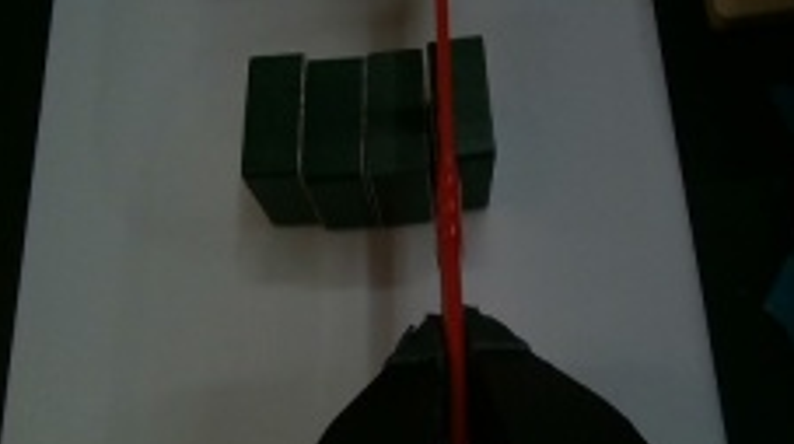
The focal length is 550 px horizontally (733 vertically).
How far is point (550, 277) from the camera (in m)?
0.212
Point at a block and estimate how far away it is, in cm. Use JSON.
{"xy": [271, 127], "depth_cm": 19.7}
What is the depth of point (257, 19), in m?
0.247
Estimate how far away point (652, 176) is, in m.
0.219
